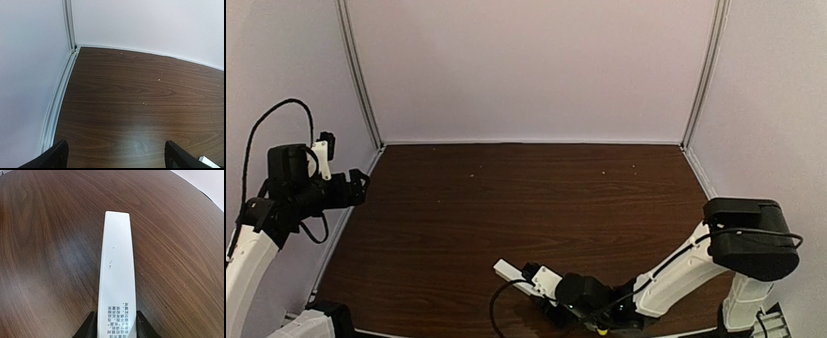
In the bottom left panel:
- the remote control at [116, 264] camera depth (centimetres): 9.8
- camera depth of point [174, 207] (centimetres): 22.0
- foreground pick, point [189, 333] vs point [214, 223]: point [189, 333]
- estimated depth of point [161, 245] (centimetres): 15.3
- point [70, 255] depth (centimetres): 12.3
- camera depth of point [190, 272] (centimetres): 13.8
- depth of point [124, 195] (centimetres): 20.4
